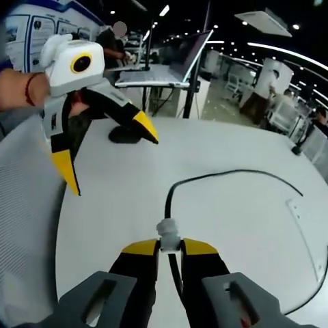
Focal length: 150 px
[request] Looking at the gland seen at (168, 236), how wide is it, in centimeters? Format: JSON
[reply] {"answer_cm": 1.5}
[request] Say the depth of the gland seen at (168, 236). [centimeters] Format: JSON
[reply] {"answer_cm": 11.0}
